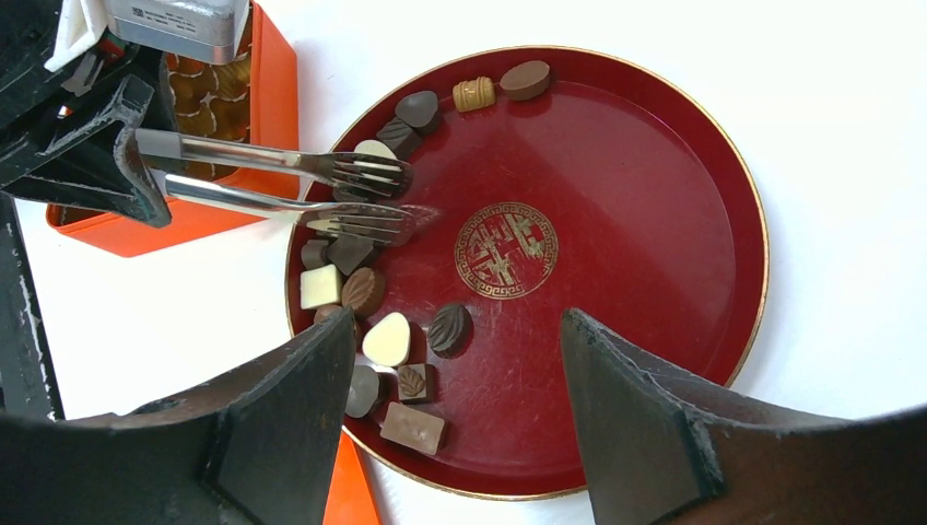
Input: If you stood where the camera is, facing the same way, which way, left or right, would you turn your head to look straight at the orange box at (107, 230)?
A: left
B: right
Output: A
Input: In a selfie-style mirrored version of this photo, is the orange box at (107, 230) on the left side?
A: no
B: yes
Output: A
